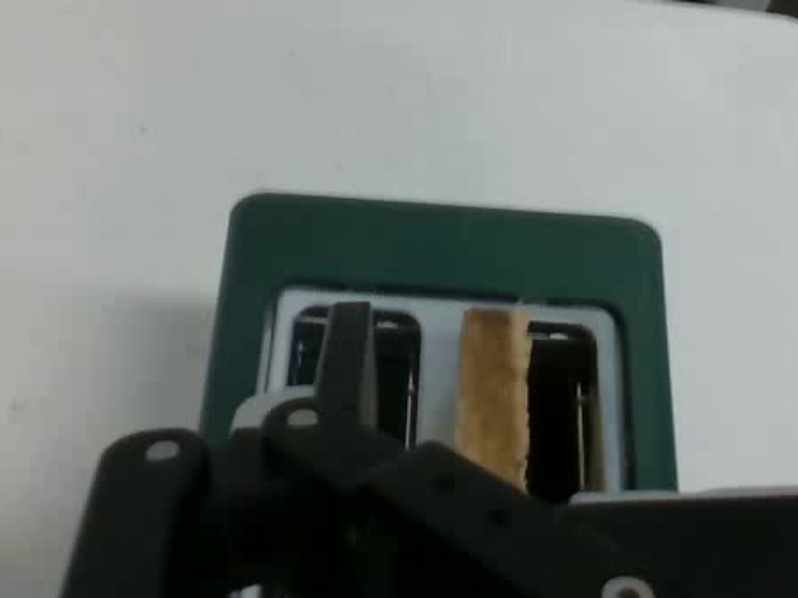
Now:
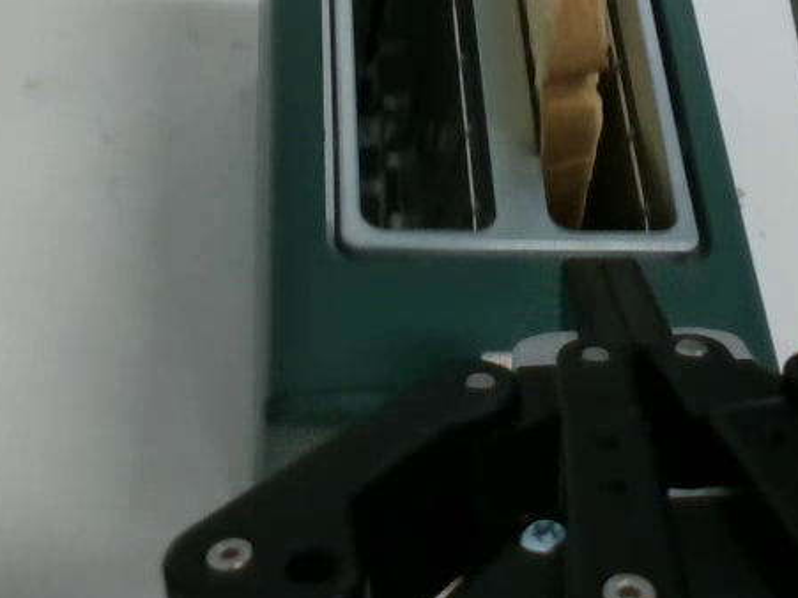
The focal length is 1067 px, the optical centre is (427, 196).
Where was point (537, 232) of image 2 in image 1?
out of view
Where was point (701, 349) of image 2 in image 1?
out of view
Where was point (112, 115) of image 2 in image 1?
[93, 440]
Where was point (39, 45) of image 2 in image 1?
[31, 351]
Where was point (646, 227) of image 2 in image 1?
out of view
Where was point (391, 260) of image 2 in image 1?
out of view
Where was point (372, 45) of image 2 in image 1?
hidden
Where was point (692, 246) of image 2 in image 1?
out of view
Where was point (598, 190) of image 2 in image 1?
out of view
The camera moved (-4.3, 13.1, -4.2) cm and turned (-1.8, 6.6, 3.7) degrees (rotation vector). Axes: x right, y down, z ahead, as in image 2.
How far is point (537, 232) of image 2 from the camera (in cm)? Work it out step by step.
In image 1: out of view, so can't triangulate
Depth by eye ≈ 27.7 cm
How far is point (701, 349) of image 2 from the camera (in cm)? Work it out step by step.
In image 1: out of view, so can't triangulate
Depth by eye ≈ 15.3 cm
